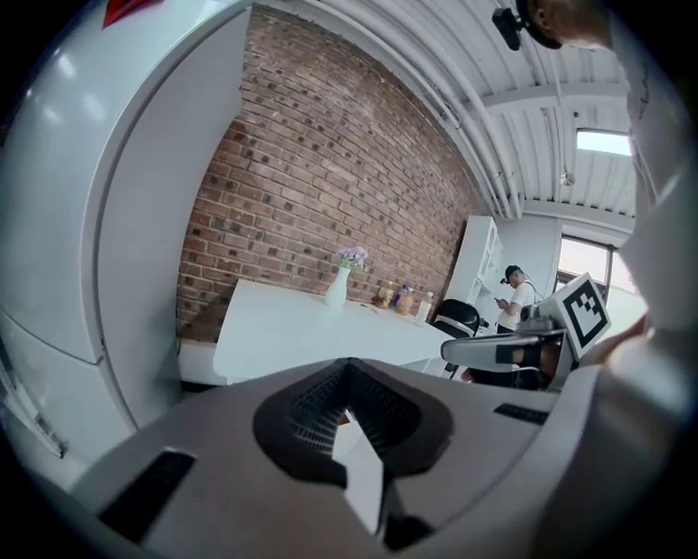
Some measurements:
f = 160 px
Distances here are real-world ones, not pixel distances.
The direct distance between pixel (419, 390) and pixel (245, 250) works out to 0.82 metres.
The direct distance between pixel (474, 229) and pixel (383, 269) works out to 1.17 metres.
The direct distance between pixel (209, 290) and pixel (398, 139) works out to 1.45 metres.
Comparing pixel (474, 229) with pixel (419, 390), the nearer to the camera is pixel (419, 390).
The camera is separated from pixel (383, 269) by 1.12 metres.
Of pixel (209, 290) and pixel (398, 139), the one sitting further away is pixel (398, 139).
